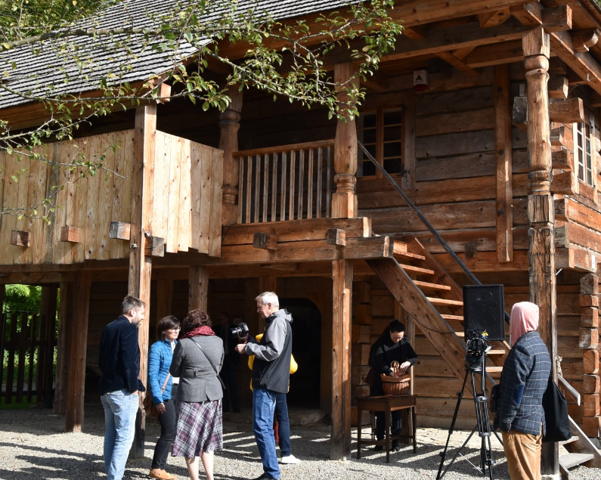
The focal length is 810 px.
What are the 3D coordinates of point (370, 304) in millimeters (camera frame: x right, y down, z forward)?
(1092, 1004, 12753)

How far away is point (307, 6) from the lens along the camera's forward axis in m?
10.2

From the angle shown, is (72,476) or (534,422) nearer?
(534,422)

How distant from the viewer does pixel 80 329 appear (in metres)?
11.5

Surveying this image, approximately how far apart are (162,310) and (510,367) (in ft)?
31.9

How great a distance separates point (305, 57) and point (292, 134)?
2.84m

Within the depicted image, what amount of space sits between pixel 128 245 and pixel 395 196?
4.00 meters

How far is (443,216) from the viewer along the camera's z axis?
36.3ft

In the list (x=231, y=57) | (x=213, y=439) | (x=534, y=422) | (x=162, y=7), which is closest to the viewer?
(x=534, y=422)

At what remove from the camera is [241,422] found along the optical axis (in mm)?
12921

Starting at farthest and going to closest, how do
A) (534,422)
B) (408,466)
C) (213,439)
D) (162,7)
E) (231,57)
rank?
1. (162,7)
2. (231,57)
3. (408,466)
4. (213,439)
5. (534,422)

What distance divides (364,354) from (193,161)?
4.51 metres

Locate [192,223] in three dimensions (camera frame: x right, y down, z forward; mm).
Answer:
(-1323, -207, 9985)

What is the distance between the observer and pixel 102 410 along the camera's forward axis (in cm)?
1533

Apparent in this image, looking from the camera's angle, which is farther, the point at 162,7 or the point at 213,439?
the point at 162,7

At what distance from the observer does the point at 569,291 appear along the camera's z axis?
453 inches

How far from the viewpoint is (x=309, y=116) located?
42.4ft

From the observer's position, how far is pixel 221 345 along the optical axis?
737 centimetres

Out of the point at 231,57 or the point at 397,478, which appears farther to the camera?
the point at 231,57

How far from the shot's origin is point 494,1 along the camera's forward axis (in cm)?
882

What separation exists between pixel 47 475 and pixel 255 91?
721cm

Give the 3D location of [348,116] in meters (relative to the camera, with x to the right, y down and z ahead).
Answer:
(0.57, -1.47, 9.61)

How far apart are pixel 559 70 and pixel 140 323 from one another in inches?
245
